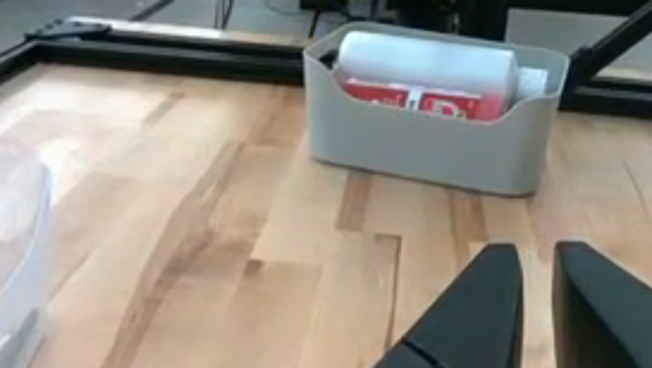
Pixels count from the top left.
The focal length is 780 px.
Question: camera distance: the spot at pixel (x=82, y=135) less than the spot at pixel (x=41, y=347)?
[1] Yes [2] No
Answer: [2]

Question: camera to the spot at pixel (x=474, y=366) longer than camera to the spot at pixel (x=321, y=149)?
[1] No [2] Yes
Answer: [1]

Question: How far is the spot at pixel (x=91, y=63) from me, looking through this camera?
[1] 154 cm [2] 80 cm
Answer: [2]

